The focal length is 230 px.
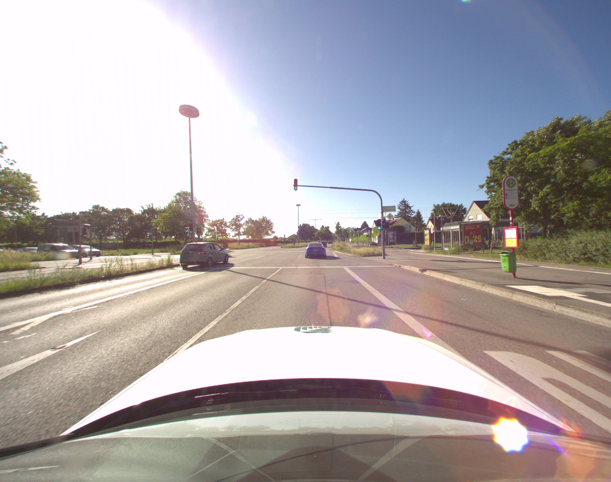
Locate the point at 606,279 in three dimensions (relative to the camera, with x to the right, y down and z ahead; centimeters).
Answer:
(918, 122, 708)

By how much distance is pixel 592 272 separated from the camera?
8551mm

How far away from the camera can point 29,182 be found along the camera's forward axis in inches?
908

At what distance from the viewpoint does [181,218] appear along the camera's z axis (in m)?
50.3

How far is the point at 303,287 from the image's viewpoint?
7203mm

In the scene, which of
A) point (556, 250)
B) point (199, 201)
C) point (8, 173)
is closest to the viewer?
point (556, 250)

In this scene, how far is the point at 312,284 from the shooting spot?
25.7ft

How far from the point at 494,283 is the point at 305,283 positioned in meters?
5.73

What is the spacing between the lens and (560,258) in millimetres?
11334

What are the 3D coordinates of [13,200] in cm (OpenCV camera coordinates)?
(-2795, -367, 2153)

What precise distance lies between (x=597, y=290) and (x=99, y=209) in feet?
265

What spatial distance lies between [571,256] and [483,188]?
5.58 meters

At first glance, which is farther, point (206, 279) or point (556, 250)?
point (556, 250)

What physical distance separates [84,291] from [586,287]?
566 inches

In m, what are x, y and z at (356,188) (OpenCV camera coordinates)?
(3.66, -4.01, 18.00)

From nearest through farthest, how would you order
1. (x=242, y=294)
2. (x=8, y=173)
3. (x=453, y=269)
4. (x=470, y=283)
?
(x=242, y=294), (x=470, y=283), (x=453, y=269), (x=8, y=173)

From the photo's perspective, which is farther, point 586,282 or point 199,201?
point 199,201

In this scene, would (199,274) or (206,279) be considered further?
(199,274)

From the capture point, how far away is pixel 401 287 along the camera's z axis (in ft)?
23.8

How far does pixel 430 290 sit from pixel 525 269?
6.20m

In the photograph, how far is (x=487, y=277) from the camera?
7.91m

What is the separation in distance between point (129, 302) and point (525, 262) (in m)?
17.3

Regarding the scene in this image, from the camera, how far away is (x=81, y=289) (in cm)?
736
